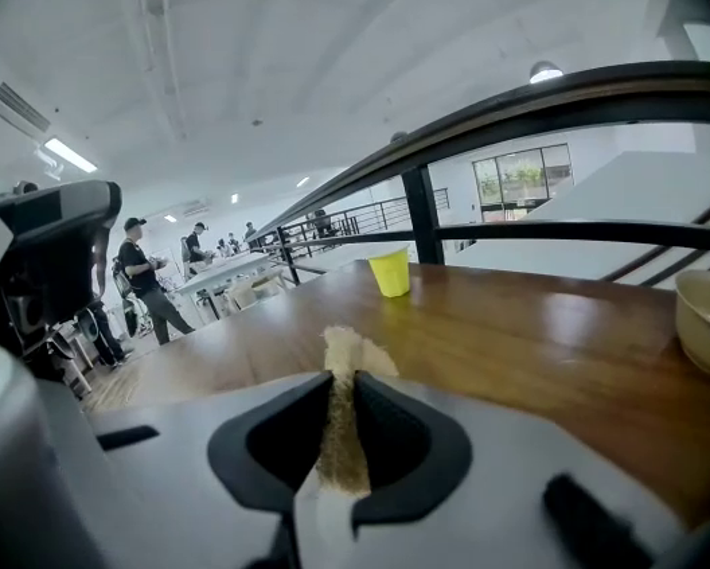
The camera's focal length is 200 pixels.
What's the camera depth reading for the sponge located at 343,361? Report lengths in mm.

110

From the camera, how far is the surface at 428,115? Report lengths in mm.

3857

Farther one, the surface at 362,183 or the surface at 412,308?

surface at 362,183

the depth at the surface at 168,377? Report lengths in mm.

241

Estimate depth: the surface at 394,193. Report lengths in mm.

4771

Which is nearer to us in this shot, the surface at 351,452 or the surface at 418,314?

surface at 351,452

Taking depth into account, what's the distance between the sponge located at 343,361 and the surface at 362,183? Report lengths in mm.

592

